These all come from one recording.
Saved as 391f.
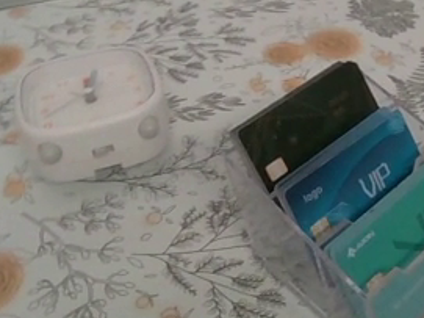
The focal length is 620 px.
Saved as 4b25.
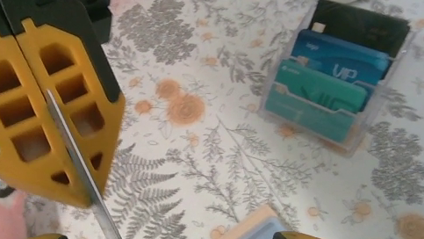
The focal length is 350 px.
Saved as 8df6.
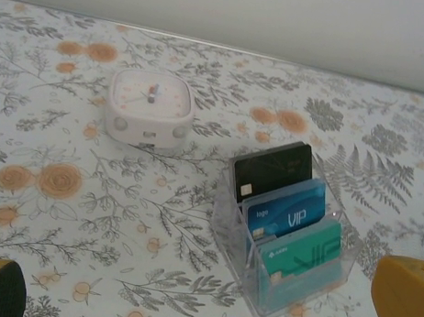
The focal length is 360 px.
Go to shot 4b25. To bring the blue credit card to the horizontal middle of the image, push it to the left.
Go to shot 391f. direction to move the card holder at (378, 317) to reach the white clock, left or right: left
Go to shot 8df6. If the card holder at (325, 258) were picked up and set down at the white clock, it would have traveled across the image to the left.
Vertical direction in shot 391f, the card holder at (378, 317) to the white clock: up.
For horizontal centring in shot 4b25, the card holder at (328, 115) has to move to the left.
